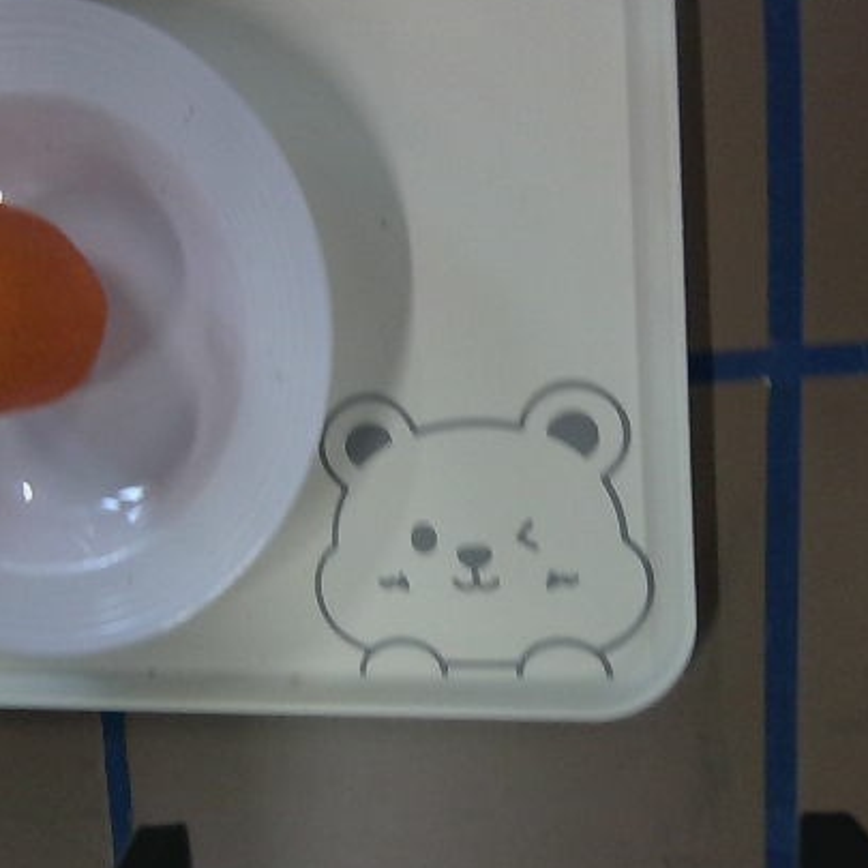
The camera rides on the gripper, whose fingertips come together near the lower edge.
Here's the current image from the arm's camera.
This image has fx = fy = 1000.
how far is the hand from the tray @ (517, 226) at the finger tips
21.2 centimetres
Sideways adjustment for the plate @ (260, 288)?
left by 6.3 centimetres
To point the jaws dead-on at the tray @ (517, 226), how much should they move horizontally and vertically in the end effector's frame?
right by 2.1 centimetres, up by 12.1 centimetres
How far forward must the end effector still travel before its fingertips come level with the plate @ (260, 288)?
18.1 centimetres
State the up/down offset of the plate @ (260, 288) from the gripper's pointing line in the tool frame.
up by 10.2 centimetres
